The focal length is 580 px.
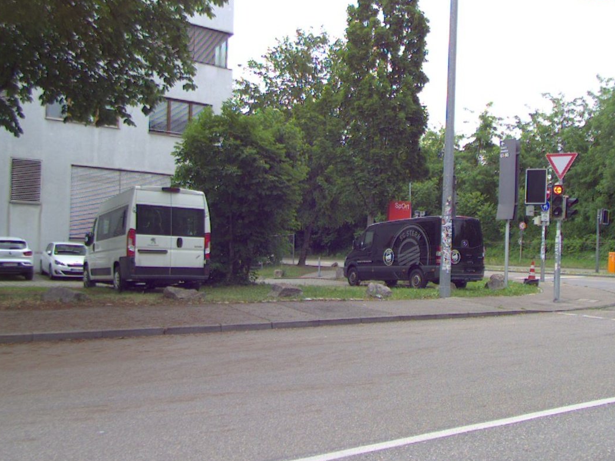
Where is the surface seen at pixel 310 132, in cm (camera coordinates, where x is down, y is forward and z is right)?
(-460, 2853, 14)

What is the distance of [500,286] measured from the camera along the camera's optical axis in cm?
1793

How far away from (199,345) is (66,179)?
2200cm

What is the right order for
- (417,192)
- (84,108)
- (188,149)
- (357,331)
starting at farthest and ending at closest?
1. (417,192)
2. (188,149)
3. (84,108)
4. (357,331)

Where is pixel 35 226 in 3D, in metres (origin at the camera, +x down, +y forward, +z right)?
(-0.18, 26.72, -12.51)

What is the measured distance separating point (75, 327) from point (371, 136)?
22390 millimetres

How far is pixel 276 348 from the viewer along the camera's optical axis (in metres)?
8.20

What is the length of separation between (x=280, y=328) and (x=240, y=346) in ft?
6.47

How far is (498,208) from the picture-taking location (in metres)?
20.3

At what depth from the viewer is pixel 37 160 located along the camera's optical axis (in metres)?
26.8

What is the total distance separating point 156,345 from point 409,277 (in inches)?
468

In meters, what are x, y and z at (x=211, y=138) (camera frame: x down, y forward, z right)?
(-2.78, 18.37, -3.02)

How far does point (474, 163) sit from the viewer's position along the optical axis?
55.0m

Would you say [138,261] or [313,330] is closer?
[313,330]

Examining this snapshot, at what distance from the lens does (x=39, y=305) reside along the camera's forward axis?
10.7 metres

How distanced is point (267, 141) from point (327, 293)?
5.02m

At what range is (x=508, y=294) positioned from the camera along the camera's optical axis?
655 inches

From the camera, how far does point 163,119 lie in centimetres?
3024

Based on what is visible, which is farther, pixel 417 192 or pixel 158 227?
pixel 417 192

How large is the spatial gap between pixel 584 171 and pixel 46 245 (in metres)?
40.4

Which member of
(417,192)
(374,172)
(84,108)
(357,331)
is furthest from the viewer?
(417,192)

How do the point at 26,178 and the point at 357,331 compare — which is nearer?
the point at 357,331

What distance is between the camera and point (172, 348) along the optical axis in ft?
26.6
